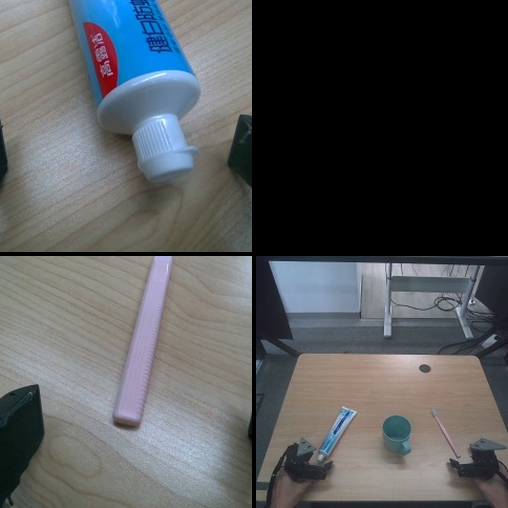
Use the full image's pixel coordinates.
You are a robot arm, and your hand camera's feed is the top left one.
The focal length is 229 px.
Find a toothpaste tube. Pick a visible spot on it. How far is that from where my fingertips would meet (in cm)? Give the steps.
Where the fingertips would meet: pixel (123, 130), depth: about 11.2 cm
Toothpaste tube: pixel (131, 58), depth: about 7.3 cm
Ahead = object depth - fingertip depth = 7.3 - 11.2 = -3.9 cm
Right of the fingertips: about -0.1 cm
Down from the fingertips: about -2.4 cm
Distance = sqrt(ahead^2 + right^2 + down^2) = sqrt((-3.9)^2 + (-0.1)^2 + (-2.4)^2) = 4.6 cm
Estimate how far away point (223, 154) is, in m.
0.098
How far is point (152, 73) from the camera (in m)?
0.069
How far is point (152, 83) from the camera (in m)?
0.069
